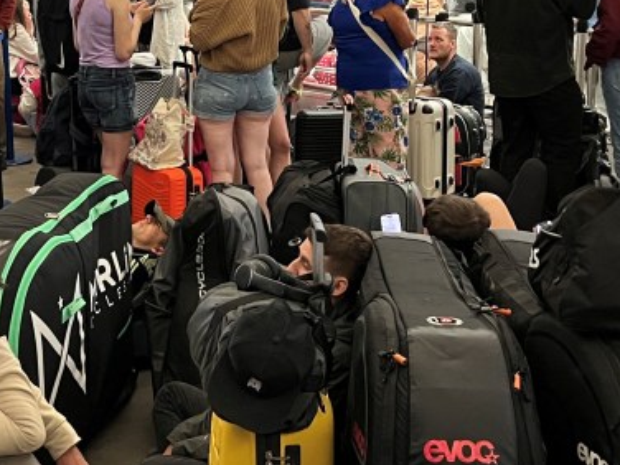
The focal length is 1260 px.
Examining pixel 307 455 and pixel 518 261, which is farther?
pixel 518 261

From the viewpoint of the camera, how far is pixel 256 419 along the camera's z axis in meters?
2.83

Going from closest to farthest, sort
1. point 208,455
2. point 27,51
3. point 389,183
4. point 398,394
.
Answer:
point 398,394 → point 208,455 → point 389,183 → point 27,51

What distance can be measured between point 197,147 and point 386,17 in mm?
1350

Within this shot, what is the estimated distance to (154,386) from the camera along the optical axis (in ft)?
15.2

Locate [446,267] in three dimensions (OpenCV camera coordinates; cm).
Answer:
(37, 10, 348)

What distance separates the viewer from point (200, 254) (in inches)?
180

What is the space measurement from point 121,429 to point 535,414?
2.03m

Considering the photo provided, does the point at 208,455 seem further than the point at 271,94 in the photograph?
No

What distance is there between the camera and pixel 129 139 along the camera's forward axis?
22.3 feet

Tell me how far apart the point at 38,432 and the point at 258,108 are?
3.43 meters

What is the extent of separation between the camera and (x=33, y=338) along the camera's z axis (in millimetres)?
3783

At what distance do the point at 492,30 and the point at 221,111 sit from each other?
1.35m

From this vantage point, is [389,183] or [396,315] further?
[389,183]

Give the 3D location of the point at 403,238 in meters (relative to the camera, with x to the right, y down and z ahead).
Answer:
(0.27, 0.02, 3.75)

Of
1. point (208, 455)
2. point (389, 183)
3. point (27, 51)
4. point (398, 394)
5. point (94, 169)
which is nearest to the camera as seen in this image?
point (398, 394)

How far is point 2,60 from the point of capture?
343 inches

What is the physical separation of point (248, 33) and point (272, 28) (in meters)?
0.17

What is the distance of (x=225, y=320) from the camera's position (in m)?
2.91

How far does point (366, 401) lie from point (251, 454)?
0.95ft

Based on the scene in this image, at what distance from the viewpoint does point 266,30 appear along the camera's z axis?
6.03m

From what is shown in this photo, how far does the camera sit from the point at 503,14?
5.99 meters

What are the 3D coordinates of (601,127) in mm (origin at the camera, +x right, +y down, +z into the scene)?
(1458, -528, 6405)
